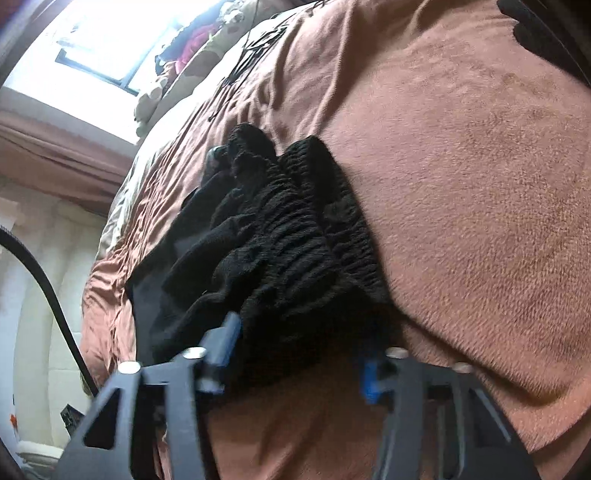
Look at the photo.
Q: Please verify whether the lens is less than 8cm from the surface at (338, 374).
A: nope
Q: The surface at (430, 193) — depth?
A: about 10.8cm
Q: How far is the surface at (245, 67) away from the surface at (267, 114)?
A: about 31.6cm
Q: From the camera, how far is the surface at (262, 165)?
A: about 15.1cm
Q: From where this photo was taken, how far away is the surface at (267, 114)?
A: about 26.1cm
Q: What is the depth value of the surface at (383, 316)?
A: about 10.7cm
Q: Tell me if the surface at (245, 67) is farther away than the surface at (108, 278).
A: nope
